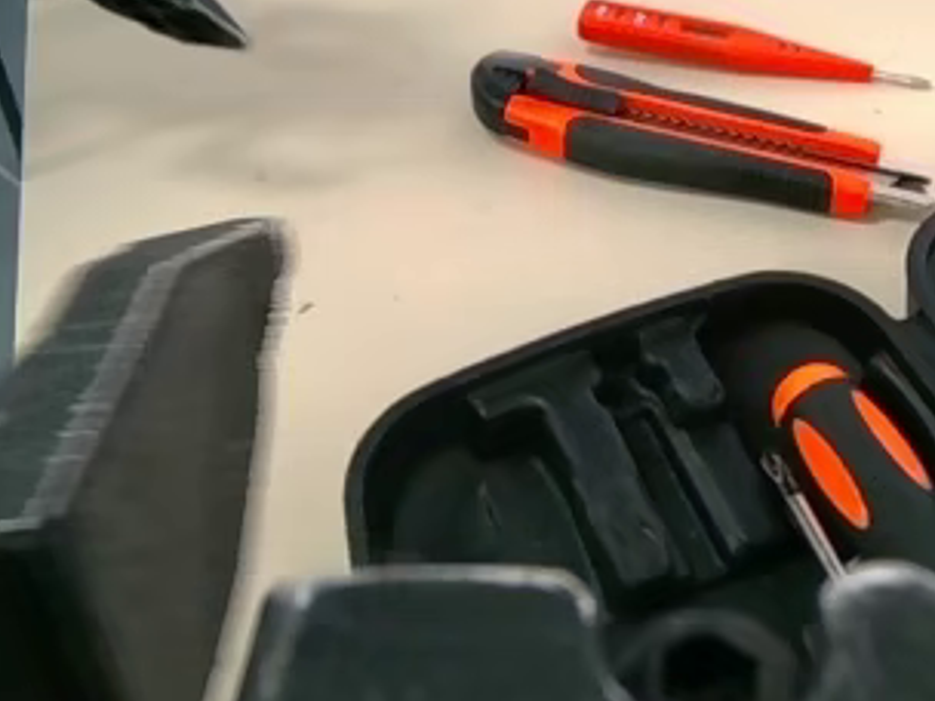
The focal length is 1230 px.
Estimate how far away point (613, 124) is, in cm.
38.5
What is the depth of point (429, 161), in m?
0.400
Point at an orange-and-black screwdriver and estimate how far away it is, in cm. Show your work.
Location: (807, 407)
Opposite edges: (816, 510), (911, 442)
Apparent span = √((911 − 816)² + (510 − 442)²) = 117 px
Physical span ≈ 2.7 cm
Depth = focal length × physical span / apparent span = 1230 × 2.7 / 117 = 28.4 cm
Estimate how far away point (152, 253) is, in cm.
8.4
